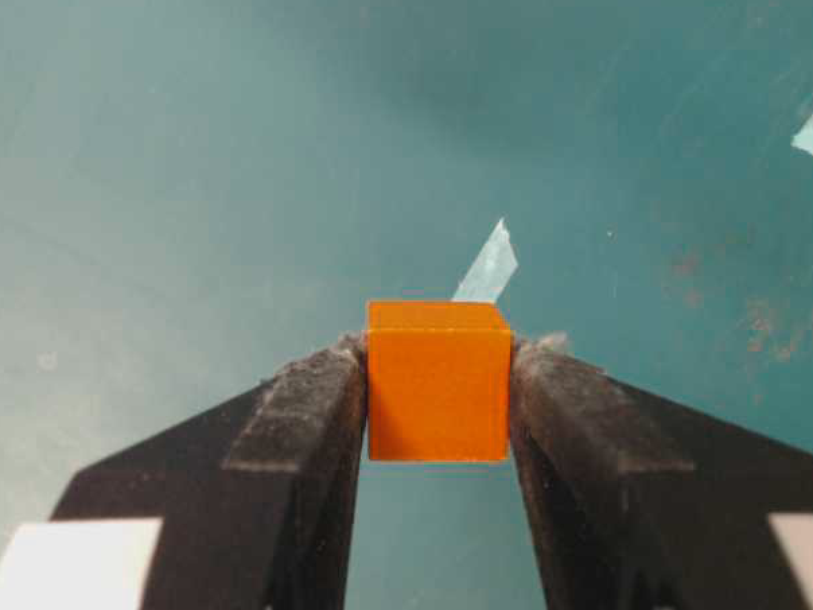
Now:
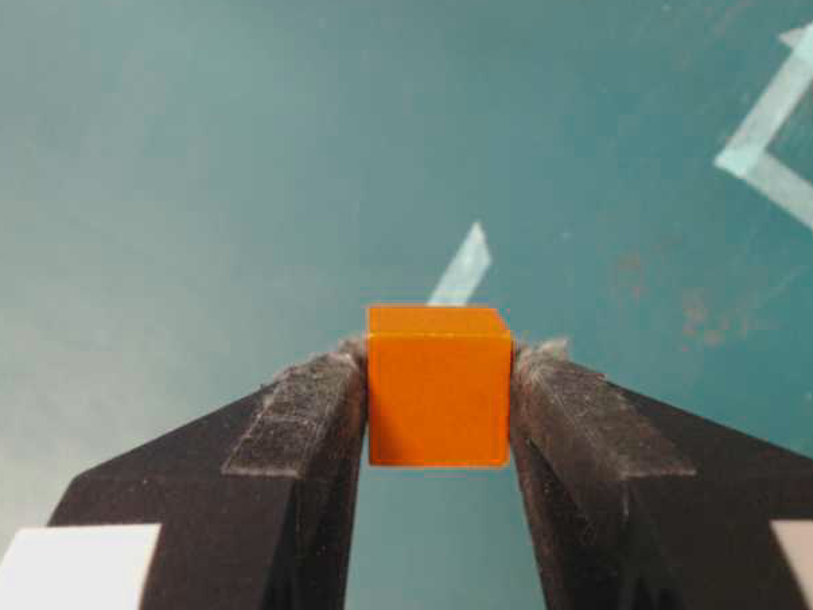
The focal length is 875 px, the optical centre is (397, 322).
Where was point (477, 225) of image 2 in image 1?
[500, 225]
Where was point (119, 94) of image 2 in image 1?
[67, 67]
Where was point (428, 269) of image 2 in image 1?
[442, 275]
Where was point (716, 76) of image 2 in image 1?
[792, 38]
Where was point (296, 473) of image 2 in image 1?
on the gripper
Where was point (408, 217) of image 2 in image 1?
[418, 212]
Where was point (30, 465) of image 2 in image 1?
out of view
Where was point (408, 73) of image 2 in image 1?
[417, 38]
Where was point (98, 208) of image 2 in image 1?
[47, 204]
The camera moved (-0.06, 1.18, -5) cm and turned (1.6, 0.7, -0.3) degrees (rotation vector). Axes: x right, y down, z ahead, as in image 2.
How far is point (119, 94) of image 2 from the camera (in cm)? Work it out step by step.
Same point in image 1: (67, 67)
Lens distortion: small
Corrected for the turn = (67, 67) rotated by (-1.6, -0.7, 0.3) degrees = (59, 90)
Shift in x = 59 - 119 = -60 px
Pixels from centre = 59 - 397 = -338 px
Depth = (focal length * move right - pixels from centre * move ahead) / shift = (875 * (-0.06) - (-338) * (-5)) / (-60) = (-52.5 - 1690) / (-60) = -1742.5 / (-60) = 29.0 cm
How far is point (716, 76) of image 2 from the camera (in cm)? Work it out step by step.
Same point in image 1: (792, 38)
Lens distortion: small
Corrected for the turn = (792, 38) rotated by (-1.6, -0.7, 0.3) degrees = (777, 68)
Shift in x = 777 - 716 = 61 px
Pixels from centre = 777 - 397 = 380 px
Depth = (focal length * move right - pixels from centre * move ahead) / shift = (875 * (-0.06) - 380 * (-5)) / 61 = (-52.5 - (-1900)) / 61 = 1847.5 / 61 = 30.3 cm
